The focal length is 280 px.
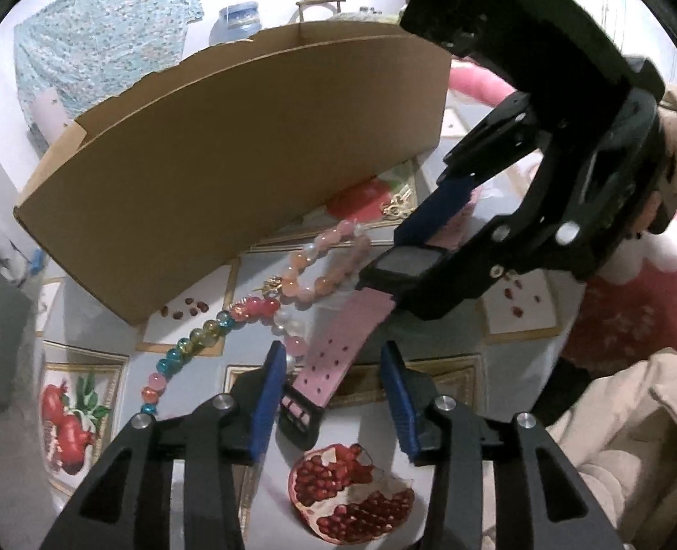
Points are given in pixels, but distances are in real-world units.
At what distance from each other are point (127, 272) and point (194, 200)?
0.055 meters

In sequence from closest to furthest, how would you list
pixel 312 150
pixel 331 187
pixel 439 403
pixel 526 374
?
pixel 439 403 < pixel 526 374 < pixel 312 150 < pixel 331 187

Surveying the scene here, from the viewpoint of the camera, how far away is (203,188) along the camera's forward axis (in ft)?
0.408

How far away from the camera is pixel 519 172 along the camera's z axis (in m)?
0.212

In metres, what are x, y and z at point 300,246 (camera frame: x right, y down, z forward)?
(-0.024, -0.018, 0.175)

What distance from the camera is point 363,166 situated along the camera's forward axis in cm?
19.2

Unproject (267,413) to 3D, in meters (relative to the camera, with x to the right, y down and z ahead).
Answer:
(-0.023, 0.045, 0.081)

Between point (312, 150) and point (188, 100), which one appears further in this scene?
point (312, 150)

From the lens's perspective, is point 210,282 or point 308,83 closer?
point 308,83

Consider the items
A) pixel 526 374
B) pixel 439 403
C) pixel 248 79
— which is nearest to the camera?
pixel 439 403

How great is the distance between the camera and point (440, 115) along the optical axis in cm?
20.2

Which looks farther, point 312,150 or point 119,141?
point 312,150

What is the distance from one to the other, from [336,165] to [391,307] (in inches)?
4.13

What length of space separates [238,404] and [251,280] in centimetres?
9.7

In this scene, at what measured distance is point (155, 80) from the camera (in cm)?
20.7

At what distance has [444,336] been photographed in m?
0.136

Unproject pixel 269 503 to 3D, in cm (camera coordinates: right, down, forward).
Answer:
(-3.1, 10.4, 9.4)

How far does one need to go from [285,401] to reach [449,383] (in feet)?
0.258

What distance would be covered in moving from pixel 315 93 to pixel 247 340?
13.6 cm

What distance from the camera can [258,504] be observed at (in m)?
0.093

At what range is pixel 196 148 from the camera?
106 millimetres

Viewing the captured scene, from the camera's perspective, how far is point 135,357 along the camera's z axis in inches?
5.33

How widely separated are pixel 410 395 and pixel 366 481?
58 mm
